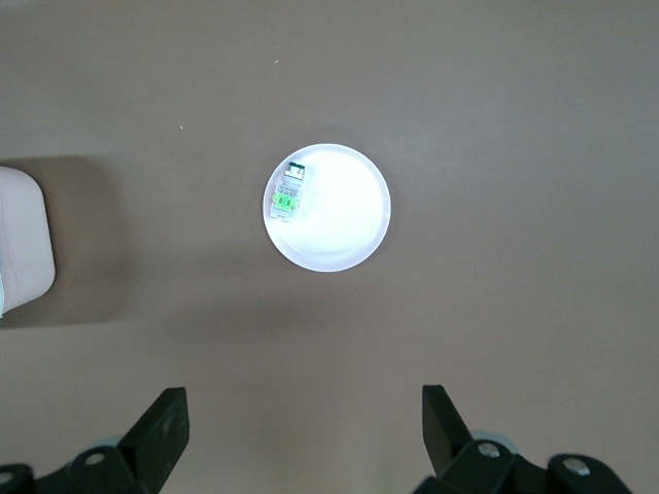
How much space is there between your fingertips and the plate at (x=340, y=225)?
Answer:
440 millimeters.
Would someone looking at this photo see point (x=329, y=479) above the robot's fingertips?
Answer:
No.
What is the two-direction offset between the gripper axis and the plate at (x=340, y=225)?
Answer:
Right 27 millimeters / up 43 millimeters.
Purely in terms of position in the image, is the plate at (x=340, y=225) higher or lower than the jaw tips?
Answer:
Higher.
